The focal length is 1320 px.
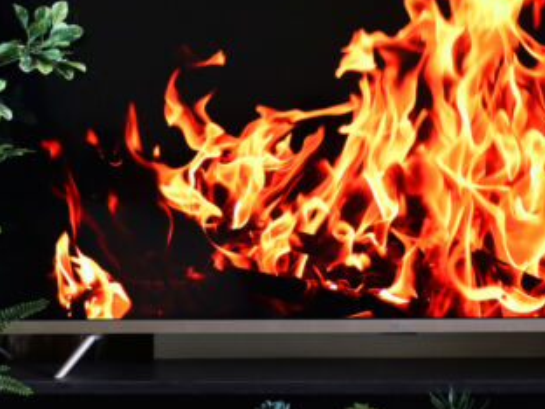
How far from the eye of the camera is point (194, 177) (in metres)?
2.77

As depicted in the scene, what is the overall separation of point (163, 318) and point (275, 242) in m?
0.29

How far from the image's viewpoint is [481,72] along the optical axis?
276cm

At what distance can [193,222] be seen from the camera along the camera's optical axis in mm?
2776

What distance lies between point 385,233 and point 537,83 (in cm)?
45

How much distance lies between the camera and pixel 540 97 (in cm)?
275

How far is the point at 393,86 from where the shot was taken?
9.07ft

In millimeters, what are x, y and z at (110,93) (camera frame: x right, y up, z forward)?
(-336, 230, 2782)

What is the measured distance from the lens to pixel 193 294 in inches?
109

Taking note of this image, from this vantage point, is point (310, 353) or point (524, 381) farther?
point (310, 353)

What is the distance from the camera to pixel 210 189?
2771 millimetres

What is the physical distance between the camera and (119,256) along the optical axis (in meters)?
2.78

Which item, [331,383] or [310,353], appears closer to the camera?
[331,383]

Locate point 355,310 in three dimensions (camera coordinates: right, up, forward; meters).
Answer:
(0.18, -0.22, 2.77)

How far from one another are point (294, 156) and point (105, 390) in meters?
0.62

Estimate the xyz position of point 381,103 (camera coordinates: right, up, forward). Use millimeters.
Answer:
(229, 210, 2763)

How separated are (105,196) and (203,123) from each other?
0.84ft

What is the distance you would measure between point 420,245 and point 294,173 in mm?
305

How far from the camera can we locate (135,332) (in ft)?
9.24

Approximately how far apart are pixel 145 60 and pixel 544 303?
979 mm
